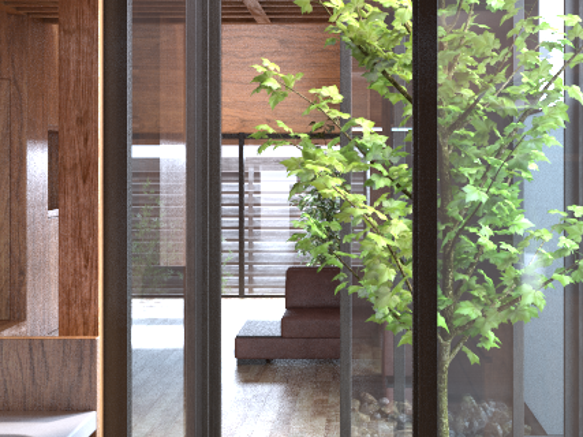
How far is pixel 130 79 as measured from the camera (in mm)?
3084

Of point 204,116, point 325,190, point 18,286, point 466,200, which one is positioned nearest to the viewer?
point 466,200

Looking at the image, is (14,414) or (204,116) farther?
(204,116)

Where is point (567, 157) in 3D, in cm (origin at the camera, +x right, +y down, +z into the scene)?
(69, -15, 298)

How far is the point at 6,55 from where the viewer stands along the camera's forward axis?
27.8 ft

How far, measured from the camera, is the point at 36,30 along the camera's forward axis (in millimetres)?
8711

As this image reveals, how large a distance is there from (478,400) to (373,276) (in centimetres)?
88

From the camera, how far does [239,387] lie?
6902 mm

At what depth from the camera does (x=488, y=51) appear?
297 centimetres

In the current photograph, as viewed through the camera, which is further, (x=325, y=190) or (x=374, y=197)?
(x=374, y=197)

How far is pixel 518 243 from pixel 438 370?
372mm

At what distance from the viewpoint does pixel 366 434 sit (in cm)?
513

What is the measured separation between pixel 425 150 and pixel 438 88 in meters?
0.16

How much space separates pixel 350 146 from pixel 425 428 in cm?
148

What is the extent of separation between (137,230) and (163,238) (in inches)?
18.8

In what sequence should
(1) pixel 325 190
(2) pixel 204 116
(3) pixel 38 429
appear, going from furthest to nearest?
(2) pixel 204 116
(1) pixel 325 190
(3) pixel 38 429

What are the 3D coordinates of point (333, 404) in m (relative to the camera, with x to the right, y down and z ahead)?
(0.22, 0.97, 6.37)

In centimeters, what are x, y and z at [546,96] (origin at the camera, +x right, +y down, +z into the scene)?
(64, -30, 297)

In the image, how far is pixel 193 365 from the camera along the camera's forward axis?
4.82 m

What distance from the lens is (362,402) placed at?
5122mm

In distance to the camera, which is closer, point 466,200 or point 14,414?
point 14,414

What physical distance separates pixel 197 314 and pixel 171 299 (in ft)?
2.27

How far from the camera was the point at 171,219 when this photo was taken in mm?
4242
